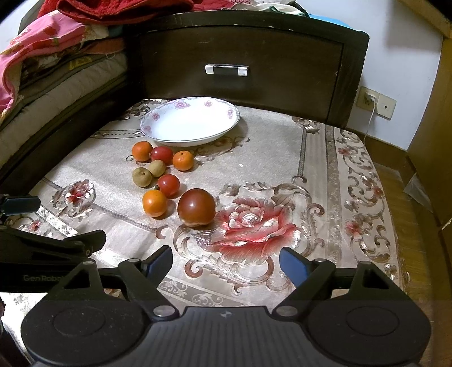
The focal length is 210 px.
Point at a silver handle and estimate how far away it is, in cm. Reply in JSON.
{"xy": [223, 69], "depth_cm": 37.4}
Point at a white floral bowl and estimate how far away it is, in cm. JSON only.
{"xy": [190, 121], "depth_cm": 39.4}
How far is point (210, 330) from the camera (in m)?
0.049
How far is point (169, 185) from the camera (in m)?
0.258
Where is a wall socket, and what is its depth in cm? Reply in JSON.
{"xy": [385, 107], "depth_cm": 60.2}
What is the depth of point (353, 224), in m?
0.227
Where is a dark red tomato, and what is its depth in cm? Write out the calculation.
Location: (168, 184)
Endpoints: (164, 174), (174, 195)
Size in pixels = sqrt((174 - 164)^2 + (195 - 174)^2) = 23 px
Physical size ≈ 3.1 cm
Depth = focal length * physical size / size in pixels = 210 * 3.1 / 23 = 28.3 cm
